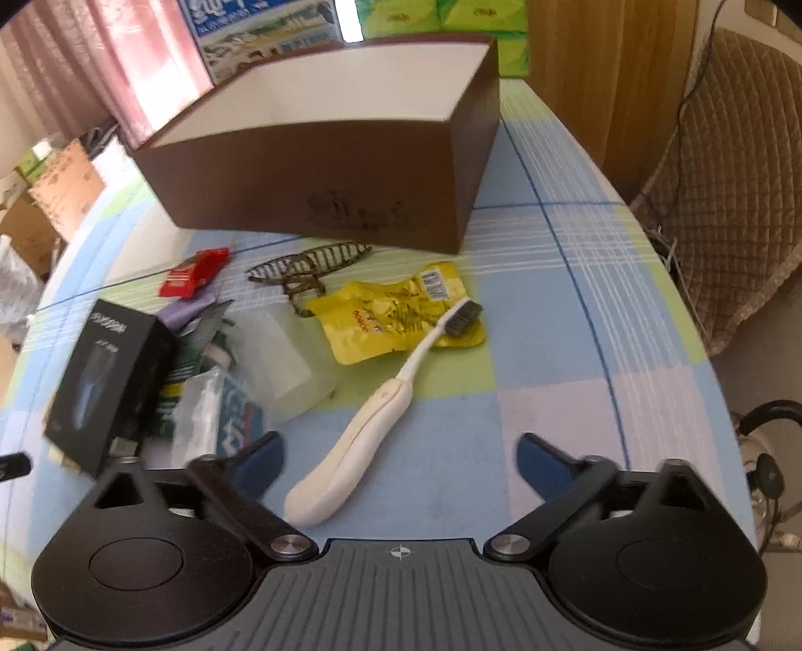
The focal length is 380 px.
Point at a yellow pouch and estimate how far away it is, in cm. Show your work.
Position in the image: (391, 311)
Edges: (324, 333), (472, 300)
Size in pixels = √((472 − 324)² + (333 − 300)²) = 152 px
True size ≈ 9.8 cm
Distance = focal length × true size ÷ size in pixels = 380 × 9.8 ÷ 152 = 24.5 cm
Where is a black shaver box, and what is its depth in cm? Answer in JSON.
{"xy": [105, 376], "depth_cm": 21.1}
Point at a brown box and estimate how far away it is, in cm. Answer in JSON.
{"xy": [321, 170], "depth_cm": 25.2}
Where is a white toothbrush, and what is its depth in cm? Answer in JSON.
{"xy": [371, 410], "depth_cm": 21.5}
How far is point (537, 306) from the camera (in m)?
0.255
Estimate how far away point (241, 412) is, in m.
0.209
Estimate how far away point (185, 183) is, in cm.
30.4
